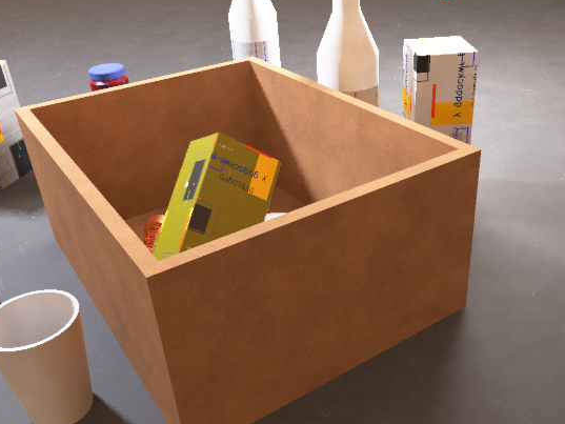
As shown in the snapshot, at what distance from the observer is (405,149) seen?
57.8 centimetres

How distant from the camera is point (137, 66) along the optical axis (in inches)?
56.50

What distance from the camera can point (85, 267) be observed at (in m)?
0.614

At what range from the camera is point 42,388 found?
0.474m

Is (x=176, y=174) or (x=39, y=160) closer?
(x=39, y=160)

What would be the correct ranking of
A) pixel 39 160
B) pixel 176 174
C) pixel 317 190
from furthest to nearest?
pixel 176 174 → pixel 317 190 → pixel 39 160

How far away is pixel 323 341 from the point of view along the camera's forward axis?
1.633 feet

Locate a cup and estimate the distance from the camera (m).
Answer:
[45,364], 0.463 m

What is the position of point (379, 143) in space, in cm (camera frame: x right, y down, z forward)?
(9.9, -6.9, 61.2)

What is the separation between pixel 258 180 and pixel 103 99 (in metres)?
0.257

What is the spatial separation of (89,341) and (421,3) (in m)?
1.600

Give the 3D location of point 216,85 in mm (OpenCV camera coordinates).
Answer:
(-84, -162, 789)

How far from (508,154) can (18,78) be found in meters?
1.089

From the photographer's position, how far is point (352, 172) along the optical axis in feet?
2.199

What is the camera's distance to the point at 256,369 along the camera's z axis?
468 millimetres

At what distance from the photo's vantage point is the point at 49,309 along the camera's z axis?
514mm

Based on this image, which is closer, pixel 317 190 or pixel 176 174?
pixel 317 190

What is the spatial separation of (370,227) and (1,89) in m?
0.651
